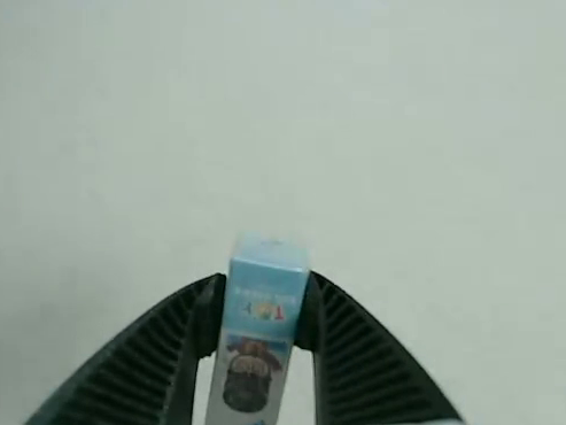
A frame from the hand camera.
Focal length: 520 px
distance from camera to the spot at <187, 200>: 323 millimetres
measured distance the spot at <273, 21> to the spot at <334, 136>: 93 millimetres
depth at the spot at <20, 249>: 319 millimetres
